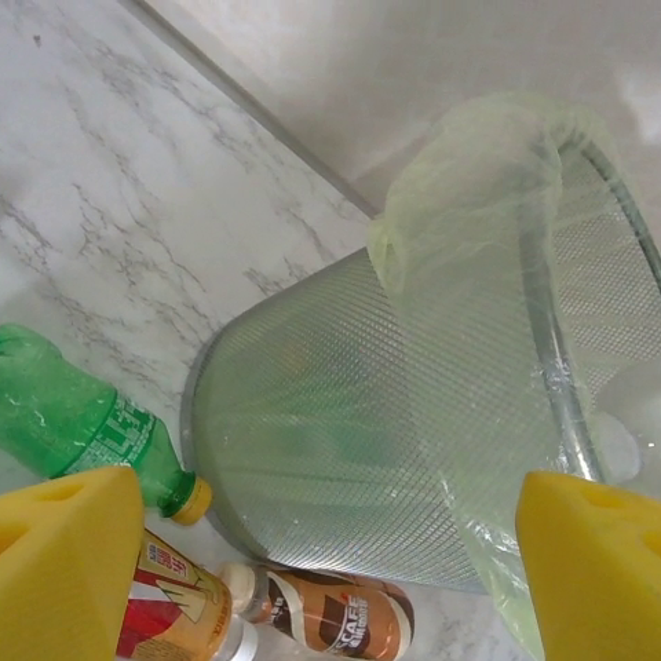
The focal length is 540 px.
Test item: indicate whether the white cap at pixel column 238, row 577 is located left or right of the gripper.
left
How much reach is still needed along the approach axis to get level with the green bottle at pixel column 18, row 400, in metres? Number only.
0.146
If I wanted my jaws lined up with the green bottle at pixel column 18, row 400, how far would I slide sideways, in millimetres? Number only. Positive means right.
-158
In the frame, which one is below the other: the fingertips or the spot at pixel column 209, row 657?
the spot at pixel column 209, row 657
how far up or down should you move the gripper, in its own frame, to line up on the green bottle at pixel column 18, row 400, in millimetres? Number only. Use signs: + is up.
-92
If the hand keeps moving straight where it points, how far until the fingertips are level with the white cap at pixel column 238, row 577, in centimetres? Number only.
15.9
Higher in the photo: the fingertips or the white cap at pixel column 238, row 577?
the fingertips
